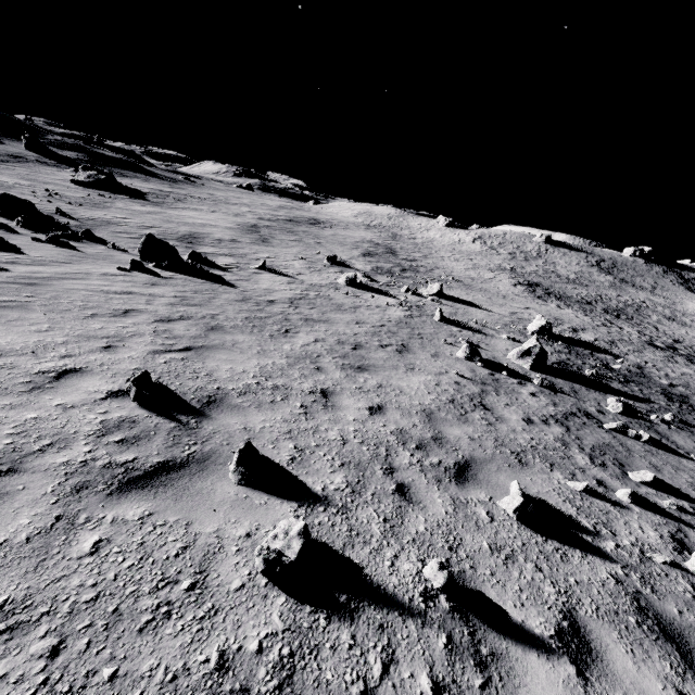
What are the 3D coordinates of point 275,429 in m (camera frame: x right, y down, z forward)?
(-1.06, 1.20, 5.08)

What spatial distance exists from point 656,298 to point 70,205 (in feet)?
244

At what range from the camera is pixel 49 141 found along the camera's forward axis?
7494 centimetres

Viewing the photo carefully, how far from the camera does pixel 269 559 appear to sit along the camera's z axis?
2799 mm

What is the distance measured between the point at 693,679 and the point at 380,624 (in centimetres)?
271

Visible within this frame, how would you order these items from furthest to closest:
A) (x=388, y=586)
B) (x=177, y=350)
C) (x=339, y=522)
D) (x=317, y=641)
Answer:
(x=177, y=350) → (x=339, y=522) → (x=388, y=586) → (x=317, y=641)

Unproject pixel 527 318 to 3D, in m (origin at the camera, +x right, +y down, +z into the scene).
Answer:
(12.59, -2.02, 24.34)

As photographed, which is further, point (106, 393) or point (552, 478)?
point (552, 478)

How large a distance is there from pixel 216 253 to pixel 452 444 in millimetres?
21279

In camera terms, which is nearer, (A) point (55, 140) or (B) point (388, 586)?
(B) point (388, 586)

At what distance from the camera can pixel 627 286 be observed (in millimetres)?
57188

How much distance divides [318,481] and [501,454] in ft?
12.2

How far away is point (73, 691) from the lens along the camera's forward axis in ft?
6.23

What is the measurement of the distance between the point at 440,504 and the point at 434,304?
60.5ft

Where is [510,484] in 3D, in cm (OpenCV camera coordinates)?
(227, 191, 484)

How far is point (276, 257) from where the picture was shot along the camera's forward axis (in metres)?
26.1

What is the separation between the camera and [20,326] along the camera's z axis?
656 centimetres

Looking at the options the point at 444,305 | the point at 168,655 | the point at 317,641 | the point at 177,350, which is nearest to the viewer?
the point at 168,655

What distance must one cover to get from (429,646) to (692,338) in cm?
4732

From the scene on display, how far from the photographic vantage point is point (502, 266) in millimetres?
53594

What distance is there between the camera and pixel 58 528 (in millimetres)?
2789

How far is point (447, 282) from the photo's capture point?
104ft

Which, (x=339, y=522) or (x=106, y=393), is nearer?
(x=339, y=522)
